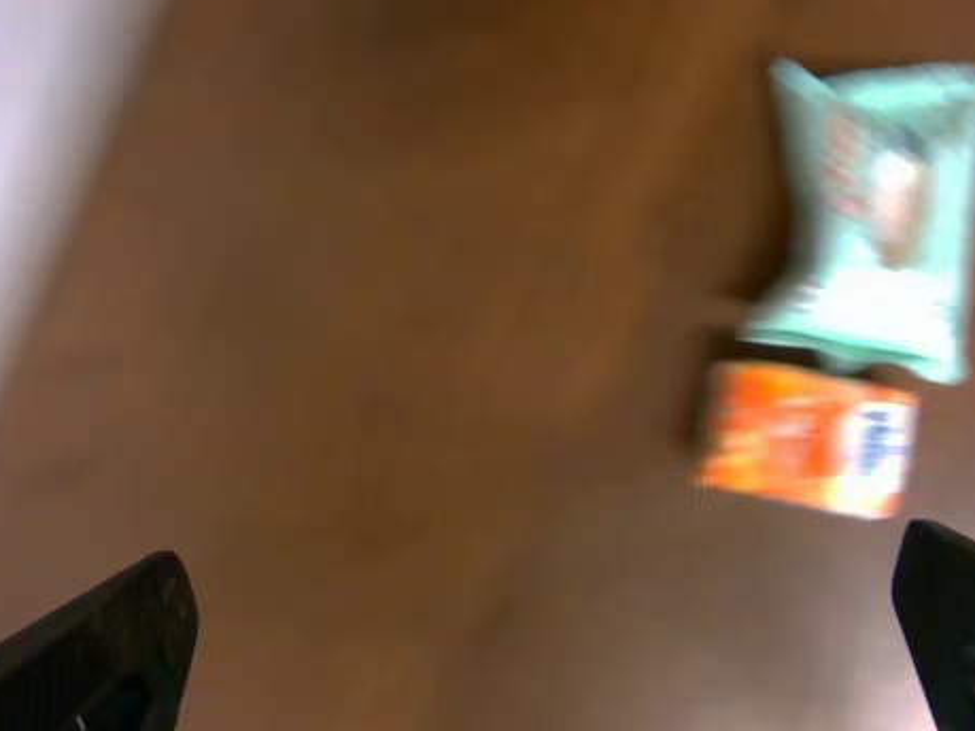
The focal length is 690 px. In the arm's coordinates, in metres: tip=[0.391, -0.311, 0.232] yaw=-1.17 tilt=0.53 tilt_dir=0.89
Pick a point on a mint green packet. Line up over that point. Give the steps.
Mint green packet: at (880, 209)
Going straight down, the gripper lands at: (663, 439)
Gap right in the image ≈ 0.091 m
Gap up in the image ≈ 0.100 m
Image right, in the arm's axes = (cos(yaw), sin(yaw)) = (cos(-1.17), sin(-1.17)) = (0.390, -0.921)
Image up, in the arm's axes = (-sin(yaw), cos(yaw)) = (0.921, 0.390)
Move = gap right × image right + gap up × image up = 0.091 × (0.390, -0.921) + 0.100 × (0.921, 0.390) = (0.128, -0.045) m
Target = tip + move = (0.391, -0.311) + (0.128, -0.045) = (0.519, -0.356) m
Length of the move = √(0.128² + (-0.045)²) = 0.136 m
Lined up before the move (within 0.02 m)? 0.136 ≥ 0.02, so no
